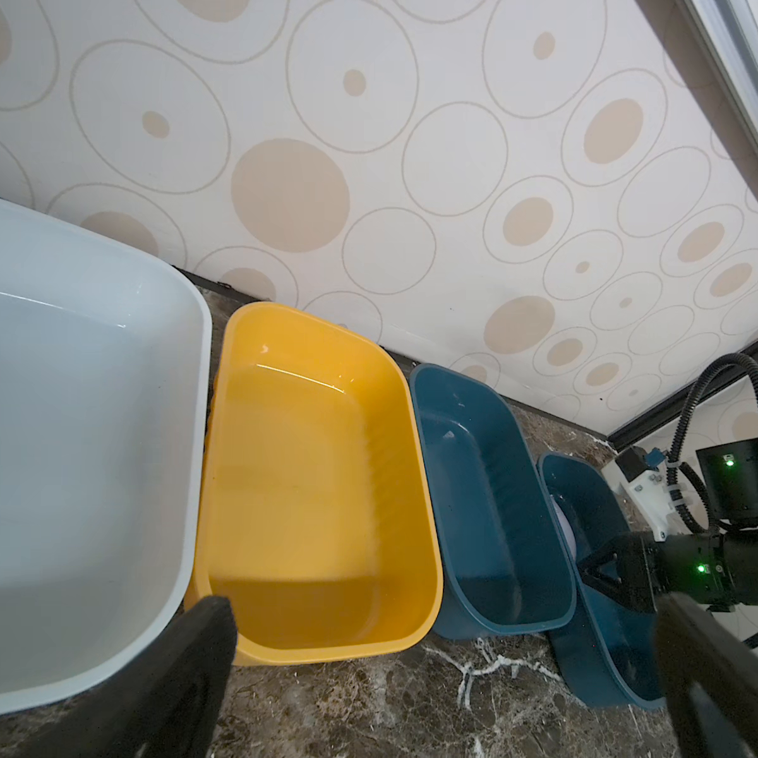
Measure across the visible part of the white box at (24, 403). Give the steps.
True span ~ 25.1 cm
Opposite edges: (24, 208), (24, 708)
Span in the image = 708 - 208 = 500 px
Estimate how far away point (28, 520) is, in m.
0.228
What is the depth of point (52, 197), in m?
0.349
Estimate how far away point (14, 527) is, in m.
0.222
